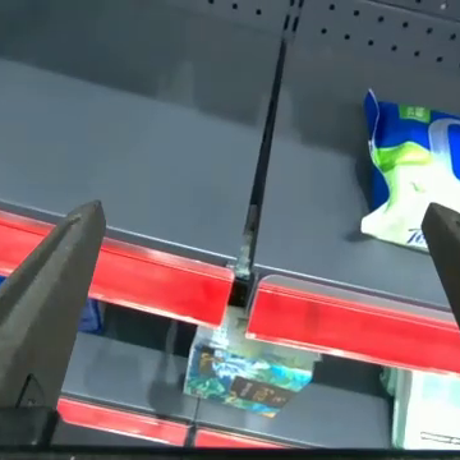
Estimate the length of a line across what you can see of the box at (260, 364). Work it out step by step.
True span ≈ 13.5 cm
Edge pixels: (192, 345), (311, 378)
Span in the image = √((311 − 192)² + (378 − 345)²) = 123 px
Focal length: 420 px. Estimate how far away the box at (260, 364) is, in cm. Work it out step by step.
Distance = focal length × true span ÷ span in the image = 420 × 13.5 ÷ 123 = 46.1 cm
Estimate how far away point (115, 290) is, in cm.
26.0
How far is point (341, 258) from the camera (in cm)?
27.4
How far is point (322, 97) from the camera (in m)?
0.38
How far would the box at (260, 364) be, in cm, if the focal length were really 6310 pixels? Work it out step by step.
Distance = focal length × true span ÷ span in the image = 6310 × 13.5 ÷ 123 = 692.6 cm
